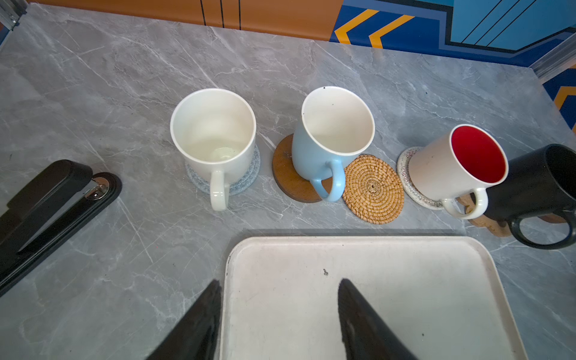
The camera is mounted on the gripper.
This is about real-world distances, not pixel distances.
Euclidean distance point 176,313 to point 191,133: 192 millimeters
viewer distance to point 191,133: 230 millimeters
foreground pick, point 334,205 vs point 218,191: point 218,191
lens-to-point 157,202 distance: 271 millimeters
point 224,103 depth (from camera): 228 millimeters
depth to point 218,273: 251 millimeters
